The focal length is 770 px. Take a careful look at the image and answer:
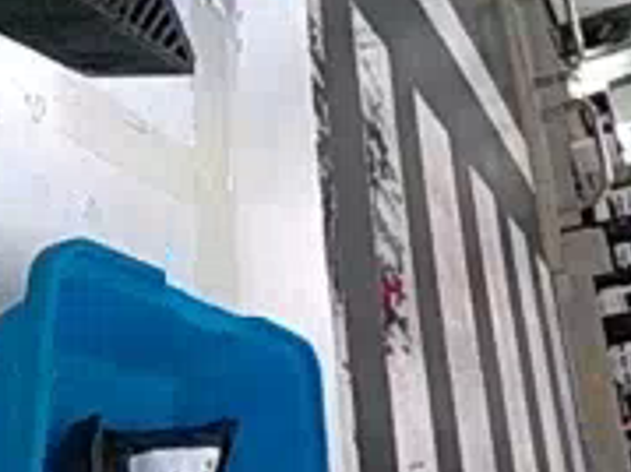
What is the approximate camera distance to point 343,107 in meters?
3.12

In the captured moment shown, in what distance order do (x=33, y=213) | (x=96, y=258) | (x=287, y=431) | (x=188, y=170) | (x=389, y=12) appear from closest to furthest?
(x=96, y=258)
(x=33, y=213)
(x=287, y=431)
(x=188, y=170)
(x=389, y=12)

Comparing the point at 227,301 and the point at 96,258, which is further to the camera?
the point at 227,301

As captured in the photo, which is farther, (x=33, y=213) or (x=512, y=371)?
(x=512, y=371)

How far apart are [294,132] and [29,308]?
46.5cm

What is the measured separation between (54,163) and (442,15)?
16.798 ft

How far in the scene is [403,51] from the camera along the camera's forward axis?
13.630 ft

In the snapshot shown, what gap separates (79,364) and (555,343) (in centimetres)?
608.4

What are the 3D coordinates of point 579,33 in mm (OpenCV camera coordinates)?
(2619, -2022, 7358)

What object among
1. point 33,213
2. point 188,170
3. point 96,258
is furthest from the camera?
point 188,170

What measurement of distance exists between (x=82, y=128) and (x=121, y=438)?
20.4cm

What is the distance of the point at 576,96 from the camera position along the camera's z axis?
24.325ft

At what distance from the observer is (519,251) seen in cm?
566.3

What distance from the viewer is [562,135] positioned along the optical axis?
7.33 metres

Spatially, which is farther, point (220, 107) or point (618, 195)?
point (618, 195)

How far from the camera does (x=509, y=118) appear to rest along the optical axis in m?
6.87

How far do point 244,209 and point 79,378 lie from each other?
0.790 feet

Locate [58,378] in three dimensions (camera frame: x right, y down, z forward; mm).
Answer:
(-136, 79, 448)

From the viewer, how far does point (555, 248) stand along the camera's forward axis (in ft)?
22.64

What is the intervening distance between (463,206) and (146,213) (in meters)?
4.05

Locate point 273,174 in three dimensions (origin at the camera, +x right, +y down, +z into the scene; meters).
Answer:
(-0.034, -0.055, 0.727)

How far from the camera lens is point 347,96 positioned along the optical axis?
3.18m

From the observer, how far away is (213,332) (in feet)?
1.55
